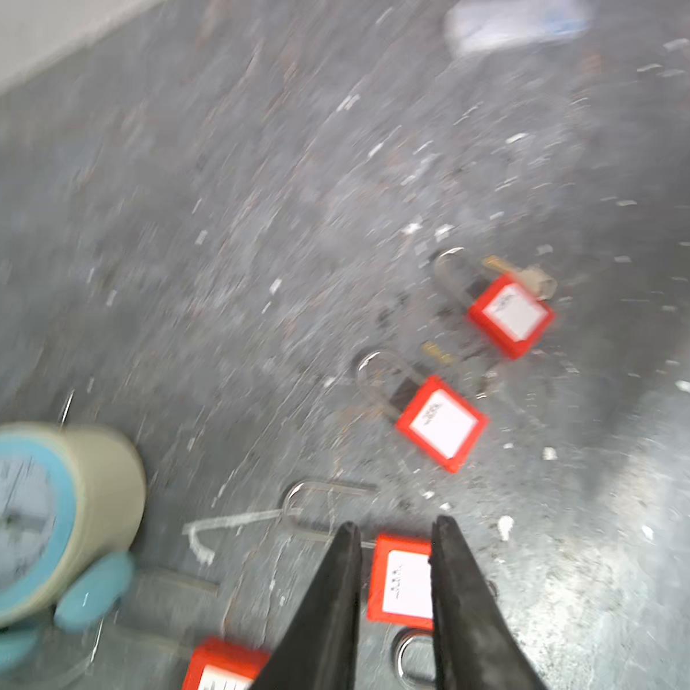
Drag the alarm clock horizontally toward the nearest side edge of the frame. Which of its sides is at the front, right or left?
left

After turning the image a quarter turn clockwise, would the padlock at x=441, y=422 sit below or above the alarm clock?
below

